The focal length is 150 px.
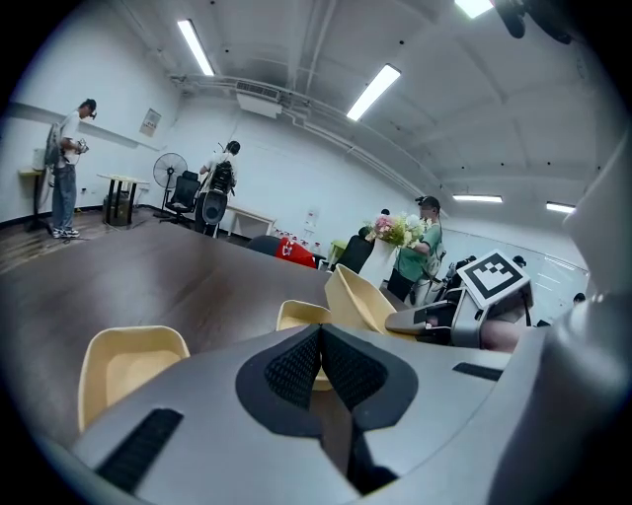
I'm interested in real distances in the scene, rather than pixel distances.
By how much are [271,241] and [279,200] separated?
246.1cm

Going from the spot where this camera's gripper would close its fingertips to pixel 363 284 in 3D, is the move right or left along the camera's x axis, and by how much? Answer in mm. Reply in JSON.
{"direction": "right", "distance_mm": 85}

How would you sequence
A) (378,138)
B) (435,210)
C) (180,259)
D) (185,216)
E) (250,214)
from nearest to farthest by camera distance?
(180,259)
(435,210)
(250,214)
(185,216)
(378,138)

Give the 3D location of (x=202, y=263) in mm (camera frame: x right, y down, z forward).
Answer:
(-320, 36, 361)

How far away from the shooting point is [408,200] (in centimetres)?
373.3

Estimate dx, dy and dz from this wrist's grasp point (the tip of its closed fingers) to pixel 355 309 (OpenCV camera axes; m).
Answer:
(0.038, 0.016, 0.058)

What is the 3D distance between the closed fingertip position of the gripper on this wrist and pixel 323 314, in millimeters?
214

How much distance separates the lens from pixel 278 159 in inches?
113.85

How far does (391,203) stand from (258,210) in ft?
10.94

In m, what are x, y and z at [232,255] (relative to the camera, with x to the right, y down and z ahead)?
(-0.298, 0.018, 0.489)

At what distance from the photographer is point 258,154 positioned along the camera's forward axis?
2776mm

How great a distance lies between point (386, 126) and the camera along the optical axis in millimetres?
2623

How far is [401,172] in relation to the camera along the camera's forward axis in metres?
3.36

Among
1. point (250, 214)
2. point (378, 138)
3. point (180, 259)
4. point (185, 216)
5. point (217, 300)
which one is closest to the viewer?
point (217, 300)

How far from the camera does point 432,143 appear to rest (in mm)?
2414

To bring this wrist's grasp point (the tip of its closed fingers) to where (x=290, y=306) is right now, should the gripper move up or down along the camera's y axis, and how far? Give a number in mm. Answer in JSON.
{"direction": "down", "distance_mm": 60}

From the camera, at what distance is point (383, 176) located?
3.44 meters

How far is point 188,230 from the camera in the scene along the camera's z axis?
0.53m

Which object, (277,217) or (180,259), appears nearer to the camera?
(180,259)

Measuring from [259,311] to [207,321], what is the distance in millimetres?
105

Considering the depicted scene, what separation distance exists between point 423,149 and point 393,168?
0.89 meters

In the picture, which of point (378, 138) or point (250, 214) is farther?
point (378, 138)

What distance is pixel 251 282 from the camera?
381mm

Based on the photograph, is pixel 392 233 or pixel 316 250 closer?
pixel 392 233

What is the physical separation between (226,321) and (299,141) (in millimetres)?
3709

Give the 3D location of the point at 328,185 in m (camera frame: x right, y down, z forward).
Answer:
(0.269, -1.485, 3.228)

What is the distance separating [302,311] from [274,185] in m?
3.22
